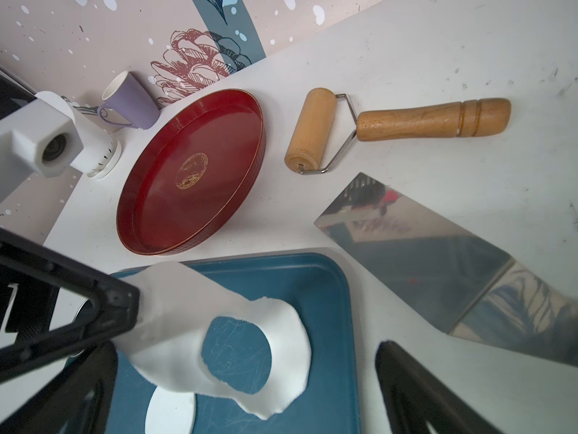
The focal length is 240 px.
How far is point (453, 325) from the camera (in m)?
0.170
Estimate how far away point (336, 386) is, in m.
0.183
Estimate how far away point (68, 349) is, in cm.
8.1
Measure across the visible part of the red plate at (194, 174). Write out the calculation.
Actual size ~ 29.3 cm
Edges: (134, 252), (253, 97)
Apparent size = sqrt((253 - 134)**2 + (252 - 97)**2) = 195 px
